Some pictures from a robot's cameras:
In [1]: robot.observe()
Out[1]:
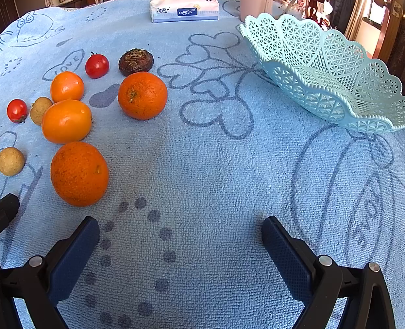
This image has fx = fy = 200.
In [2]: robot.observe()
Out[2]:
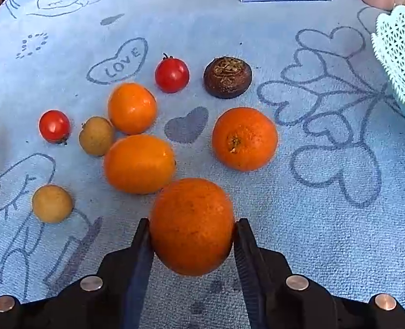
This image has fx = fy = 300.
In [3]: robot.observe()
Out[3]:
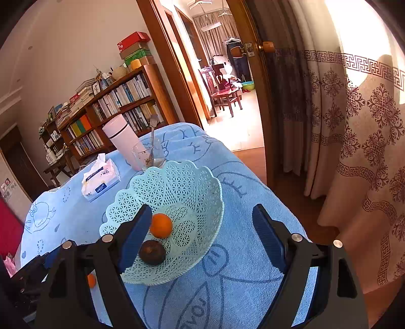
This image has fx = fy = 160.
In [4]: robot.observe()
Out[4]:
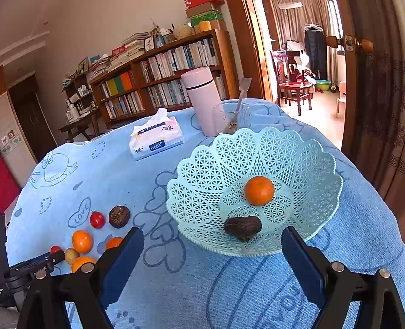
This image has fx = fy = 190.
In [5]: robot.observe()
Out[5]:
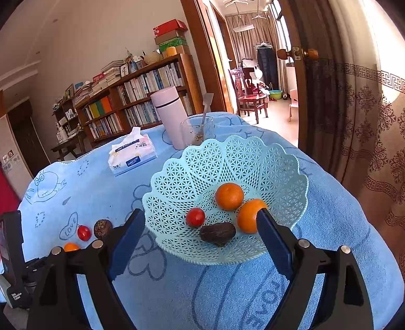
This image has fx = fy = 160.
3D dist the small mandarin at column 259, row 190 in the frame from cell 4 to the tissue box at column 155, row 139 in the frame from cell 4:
27.9 centimeters
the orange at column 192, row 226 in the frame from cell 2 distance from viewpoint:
10.7 centimeters
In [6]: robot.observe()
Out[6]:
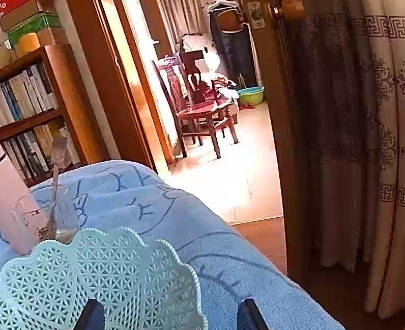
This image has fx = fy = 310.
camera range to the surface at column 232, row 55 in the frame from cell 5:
353.6 centimeters
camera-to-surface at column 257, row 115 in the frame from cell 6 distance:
373.8 centimeters
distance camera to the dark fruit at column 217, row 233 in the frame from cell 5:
16.4 centimeters
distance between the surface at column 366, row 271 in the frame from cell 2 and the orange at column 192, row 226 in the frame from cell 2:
10.0 centimeters
